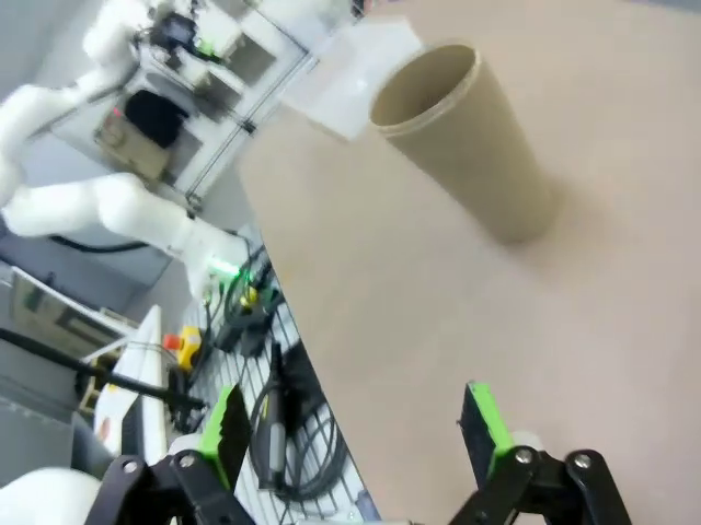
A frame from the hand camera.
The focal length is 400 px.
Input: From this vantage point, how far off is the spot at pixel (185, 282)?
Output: I'd say 3.254m.
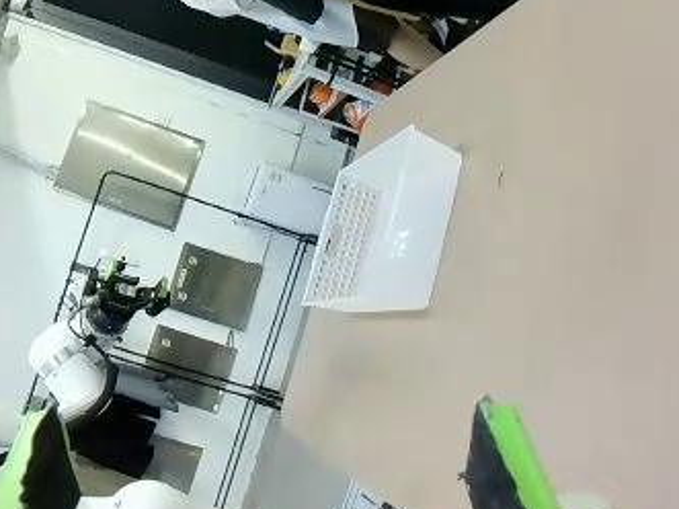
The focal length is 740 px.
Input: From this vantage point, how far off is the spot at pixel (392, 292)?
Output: I'd say 0.867m.
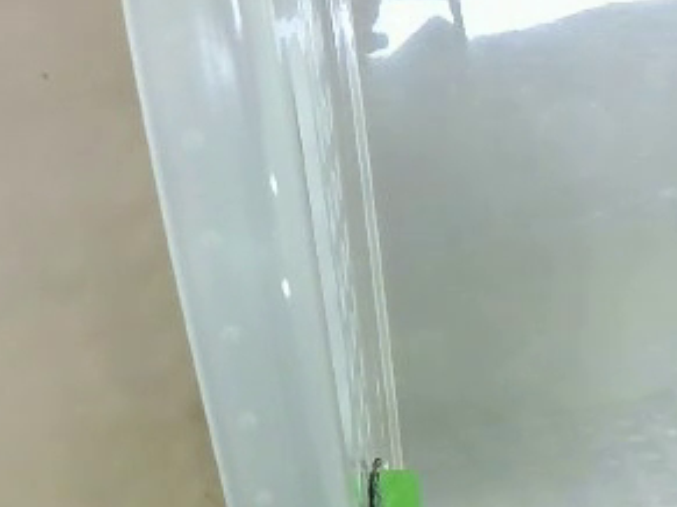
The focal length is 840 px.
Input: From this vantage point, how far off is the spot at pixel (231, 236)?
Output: I'd say 0.078m.
